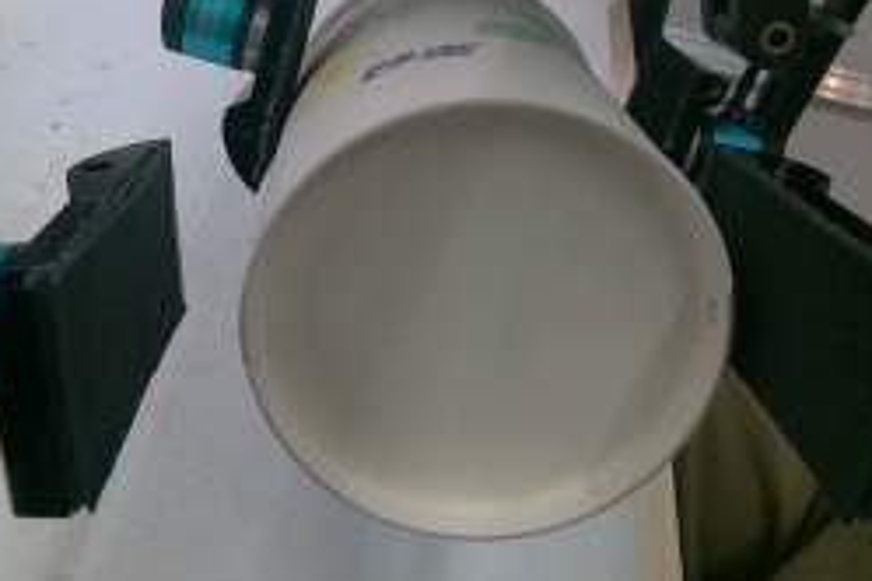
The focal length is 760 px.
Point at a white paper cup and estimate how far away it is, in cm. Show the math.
Location: (485, 313)
Edge pixels: (269, 420), (637, 130)
Size in pixels = √((637 - 269)² + (420 - 130)²) = 469 px
Real size ≈ 4.7 cm
Depth = focal length × real size / size in pixels = 760 × 4.7 / 469 = 7.6 cm
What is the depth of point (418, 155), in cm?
7.2
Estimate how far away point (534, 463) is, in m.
0.082
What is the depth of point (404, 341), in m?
0.078
